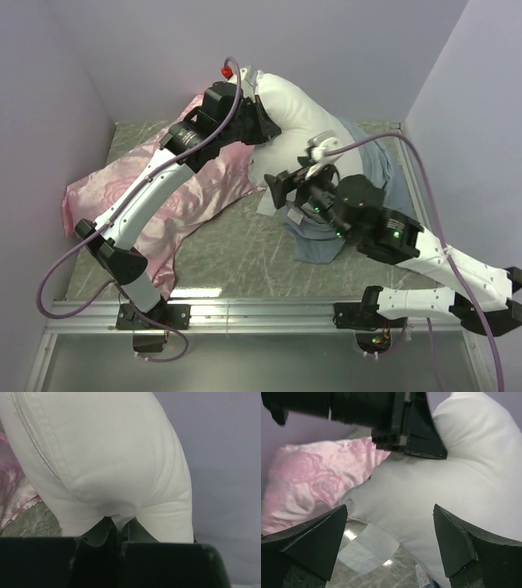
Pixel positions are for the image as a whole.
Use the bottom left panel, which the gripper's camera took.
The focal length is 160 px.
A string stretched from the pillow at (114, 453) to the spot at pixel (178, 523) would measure 99 mm.
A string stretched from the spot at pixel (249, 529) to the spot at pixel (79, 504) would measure 693 mm.
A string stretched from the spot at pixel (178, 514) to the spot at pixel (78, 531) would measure 94 mm.
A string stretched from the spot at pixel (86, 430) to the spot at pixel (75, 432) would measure 7 mm.
